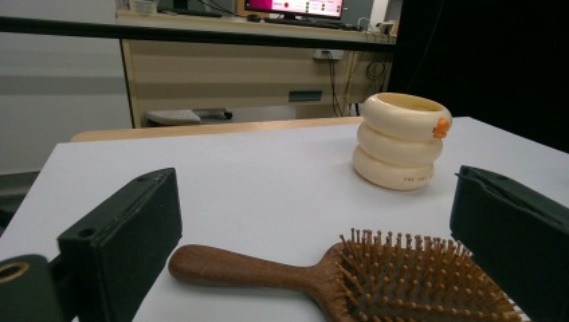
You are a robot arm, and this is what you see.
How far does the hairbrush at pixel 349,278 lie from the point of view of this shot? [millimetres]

193 mm

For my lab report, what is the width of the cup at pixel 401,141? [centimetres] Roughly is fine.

10 cm

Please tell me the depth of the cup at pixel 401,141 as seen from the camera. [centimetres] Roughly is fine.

33 cm

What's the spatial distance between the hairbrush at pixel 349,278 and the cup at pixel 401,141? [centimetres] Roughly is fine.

19 cm

